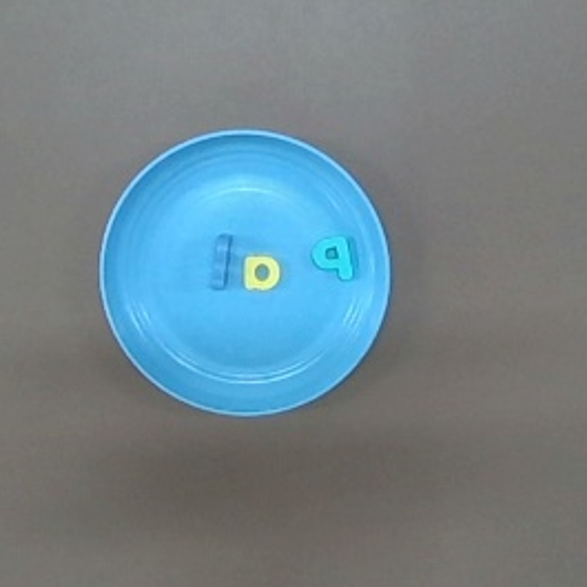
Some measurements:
Question: What would you say the width of the blue plate @ [244, 255] is? Measure in cm.
Answer: about 19.8 cm

